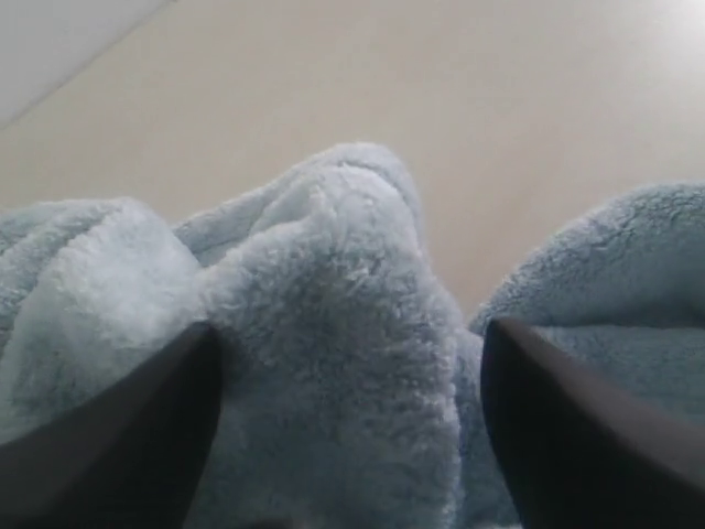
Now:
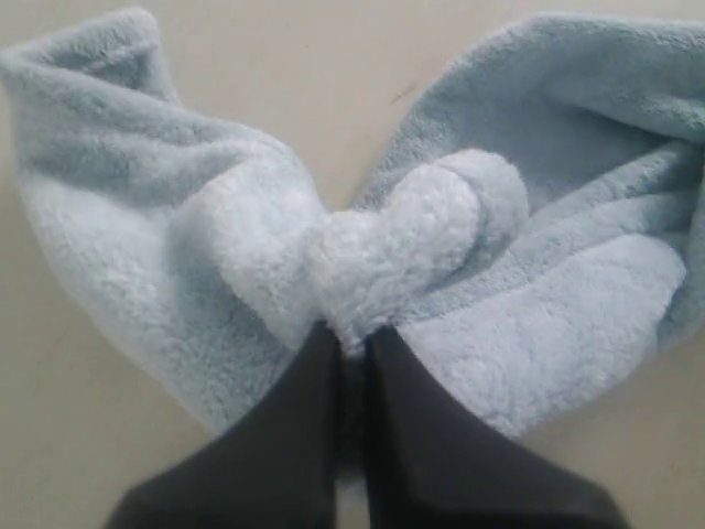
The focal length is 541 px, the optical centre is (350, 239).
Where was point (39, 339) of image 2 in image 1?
out of view
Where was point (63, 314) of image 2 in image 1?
out of view
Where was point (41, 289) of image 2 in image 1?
out of view
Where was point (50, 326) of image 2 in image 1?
out of view
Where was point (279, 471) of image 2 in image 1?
on the gripper
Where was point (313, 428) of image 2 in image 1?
on the gripper
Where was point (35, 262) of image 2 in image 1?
out of view
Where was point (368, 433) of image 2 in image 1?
on the gripper
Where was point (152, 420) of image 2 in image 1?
out of view
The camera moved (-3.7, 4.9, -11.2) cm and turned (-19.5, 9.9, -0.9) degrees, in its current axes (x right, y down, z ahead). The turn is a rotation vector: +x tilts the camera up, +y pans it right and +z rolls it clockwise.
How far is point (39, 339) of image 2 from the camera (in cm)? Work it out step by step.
In image 1: out of view, so can't triangulate
Depth by eye ≈ 26.0 cm
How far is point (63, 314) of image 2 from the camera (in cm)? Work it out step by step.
In image 1: out of view, so can't triangulate
Depth by eye ≈ 26.3 cm
